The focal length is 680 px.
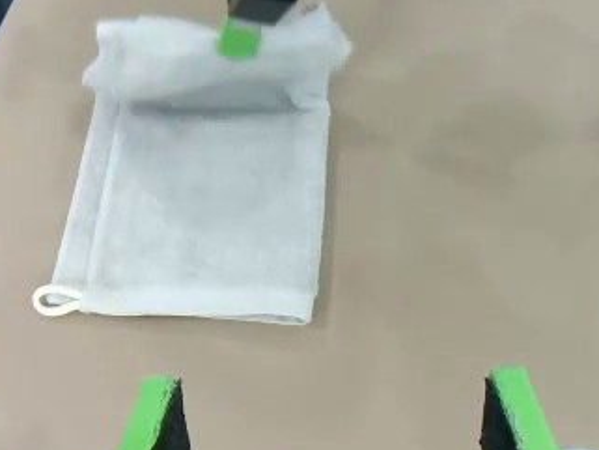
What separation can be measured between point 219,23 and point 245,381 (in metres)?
0.31

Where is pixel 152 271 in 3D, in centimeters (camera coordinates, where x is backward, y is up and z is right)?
(-46.6, -3.3, -10.3)

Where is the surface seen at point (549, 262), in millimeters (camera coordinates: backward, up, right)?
(-470, -27, 182)

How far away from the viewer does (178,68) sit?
47.7 cm

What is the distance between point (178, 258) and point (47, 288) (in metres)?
0.10

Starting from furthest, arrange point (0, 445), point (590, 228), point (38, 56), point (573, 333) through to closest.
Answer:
point (38, 56), point (590, 228), point (573, 333), point (0, 445)

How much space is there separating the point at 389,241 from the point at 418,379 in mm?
101

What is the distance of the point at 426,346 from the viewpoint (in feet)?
1.46

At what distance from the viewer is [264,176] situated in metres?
0.50

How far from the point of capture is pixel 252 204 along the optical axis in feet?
1.61

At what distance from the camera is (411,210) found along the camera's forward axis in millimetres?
489

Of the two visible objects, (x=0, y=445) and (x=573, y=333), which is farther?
(x=573, y=333)

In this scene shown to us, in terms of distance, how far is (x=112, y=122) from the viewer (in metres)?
0.52

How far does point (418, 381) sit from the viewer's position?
0.43 metres

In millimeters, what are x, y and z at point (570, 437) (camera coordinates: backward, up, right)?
(-414, -143, 180)

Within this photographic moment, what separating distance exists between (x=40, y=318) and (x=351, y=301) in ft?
0.72

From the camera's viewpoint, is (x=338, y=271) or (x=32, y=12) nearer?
(x=338, y=271)

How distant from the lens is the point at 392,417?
423 millimetres

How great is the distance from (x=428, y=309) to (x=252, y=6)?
0.779ft

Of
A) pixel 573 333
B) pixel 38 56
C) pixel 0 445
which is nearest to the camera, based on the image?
pixel 0 445

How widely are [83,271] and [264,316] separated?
0.13 m

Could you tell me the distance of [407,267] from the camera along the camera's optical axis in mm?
470

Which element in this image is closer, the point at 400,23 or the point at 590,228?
the point at 590,228
